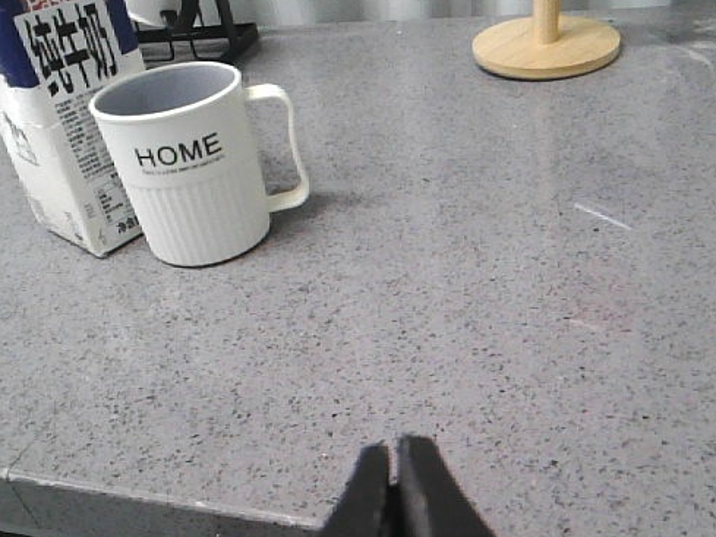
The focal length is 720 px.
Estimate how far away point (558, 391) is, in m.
0.312
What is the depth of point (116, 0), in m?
0.407
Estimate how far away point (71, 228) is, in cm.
44.8
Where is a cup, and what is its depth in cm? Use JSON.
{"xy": [173, 126], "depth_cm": 37.4}
